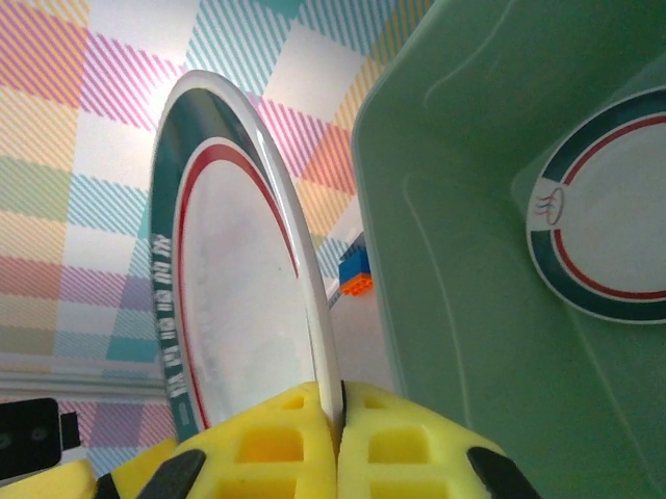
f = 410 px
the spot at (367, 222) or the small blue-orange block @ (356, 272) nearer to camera the spot at (367, 222)
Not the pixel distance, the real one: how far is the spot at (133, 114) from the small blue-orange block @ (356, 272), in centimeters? 36.4 centimeters
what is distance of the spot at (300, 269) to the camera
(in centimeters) 7.9 centimeters
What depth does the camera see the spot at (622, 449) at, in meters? 0.292 meters
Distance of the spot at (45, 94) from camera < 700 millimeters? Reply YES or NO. YES
